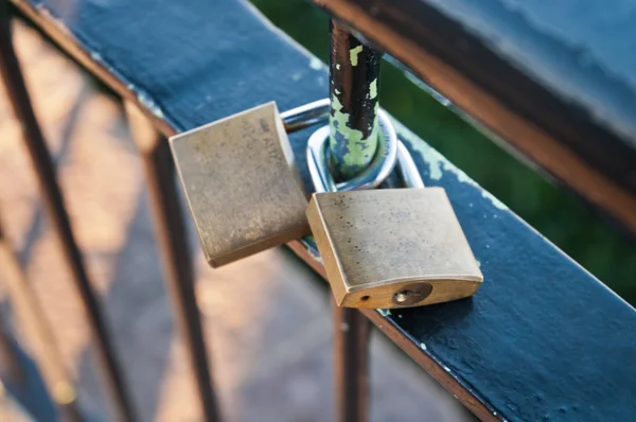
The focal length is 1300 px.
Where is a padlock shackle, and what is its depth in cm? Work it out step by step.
Pixel: (371, 171)
Edge pixels: (307, 163), (413, 161)
Size in pixels = sqrt((413 - 307)**2 + (163 - 161)**2) = 106 px
True size ~ 3.2 cm
Depth = focal length * true size / size in pixels = 1300 * 3.2 / 106 = 39.2 cm
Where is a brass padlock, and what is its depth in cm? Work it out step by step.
Pixel: (392, 244)
Edge pixels: (307, 214), (481, 276)
Size in pixels = sqrt((481 - 307)**2 + (276 - 214)**2) = 185 px
True size ~ 5.3 cm
Depth = focal length * true size / size in pixels = 1300 * 5.3 / 185 = 37.2 cm
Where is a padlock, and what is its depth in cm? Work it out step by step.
Pixel: (254, 179)
Edge pixels: (189, 205), (388, 122)
Size in pixels = sqrt((388 - 189)**2 + (205 - 122)**2) = 216 px
True size ~ 6.7 cm
Depth = focal length * true size / size in pixels = 1300 * 6.7 / 216 = 40.3 cm
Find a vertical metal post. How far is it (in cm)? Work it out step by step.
Pixel: (352, 102)
Edge pixels: (339, 23), (352, 174)
Size in pixels = sqrt((352 - 339)**2 + (174 - 23)**2) = 152 px
True size ~ 4.1 cm
Depth = focal length * true size / size in pixels = 1300 * 4.1 / 152 = 35.1 cm
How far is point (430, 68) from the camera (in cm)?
27.4
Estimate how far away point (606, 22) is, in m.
0.261
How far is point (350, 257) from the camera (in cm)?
36.9
